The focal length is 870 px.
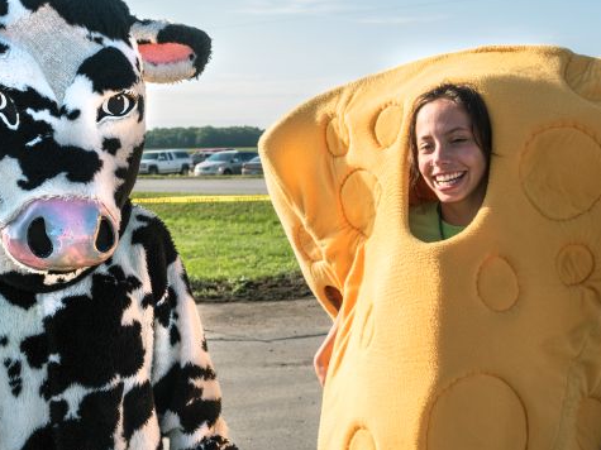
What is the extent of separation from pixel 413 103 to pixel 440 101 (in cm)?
11

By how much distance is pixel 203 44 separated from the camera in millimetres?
2038

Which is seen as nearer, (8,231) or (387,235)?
(8,231)

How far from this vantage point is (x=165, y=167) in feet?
103

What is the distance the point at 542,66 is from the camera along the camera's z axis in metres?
2.08

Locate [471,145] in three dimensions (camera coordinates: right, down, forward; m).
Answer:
(0.38, -0.18, 2.00)

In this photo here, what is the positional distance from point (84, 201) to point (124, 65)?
12.9 inches

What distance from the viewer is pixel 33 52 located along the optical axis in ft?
5.59

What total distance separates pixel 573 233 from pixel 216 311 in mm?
5005

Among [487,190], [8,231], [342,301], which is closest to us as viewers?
[8,231]

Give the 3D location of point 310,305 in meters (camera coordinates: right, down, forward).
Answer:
(0.08, 0.65, 7.00)

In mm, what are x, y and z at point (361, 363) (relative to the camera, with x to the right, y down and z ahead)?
(139, 319, 2008)

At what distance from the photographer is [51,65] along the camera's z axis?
1.70 meters

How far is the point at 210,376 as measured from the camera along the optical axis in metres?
2.01

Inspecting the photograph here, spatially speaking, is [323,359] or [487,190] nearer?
[487,190]

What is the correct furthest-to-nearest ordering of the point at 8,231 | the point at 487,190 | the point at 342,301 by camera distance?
1. the point at 342,301
2. the point at 487,190
3. the point at 8,231

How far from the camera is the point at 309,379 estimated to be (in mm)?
5105

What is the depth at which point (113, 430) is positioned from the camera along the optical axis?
1.74 meters

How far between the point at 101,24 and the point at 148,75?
21cm

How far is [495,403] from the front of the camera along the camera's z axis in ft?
6.09

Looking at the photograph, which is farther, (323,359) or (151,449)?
(323,359)

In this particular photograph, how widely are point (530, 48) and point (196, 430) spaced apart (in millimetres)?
1217

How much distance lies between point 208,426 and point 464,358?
61 centimetres
